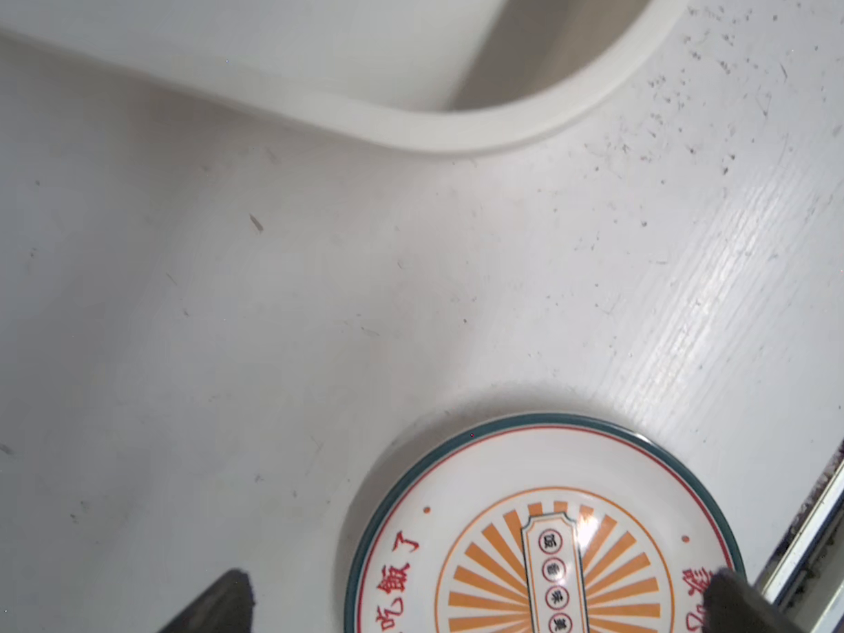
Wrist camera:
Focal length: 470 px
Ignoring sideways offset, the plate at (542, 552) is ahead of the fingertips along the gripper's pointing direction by 8.8 centimetres.
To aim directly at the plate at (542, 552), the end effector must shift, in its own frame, down.
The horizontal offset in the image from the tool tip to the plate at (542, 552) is 3.2 centimetres right.
